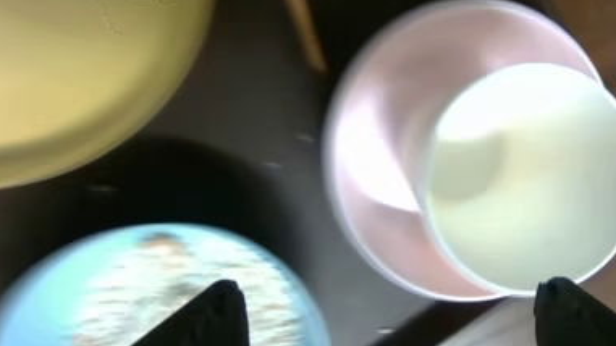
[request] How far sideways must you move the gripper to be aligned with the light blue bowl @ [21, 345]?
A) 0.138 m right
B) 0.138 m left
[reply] B) 0.138 m left
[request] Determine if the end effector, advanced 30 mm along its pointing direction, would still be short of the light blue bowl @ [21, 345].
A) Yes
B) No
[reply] A) Yes
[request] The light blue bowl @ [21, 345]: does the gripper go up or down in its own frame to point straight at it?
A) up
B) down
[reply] B) down
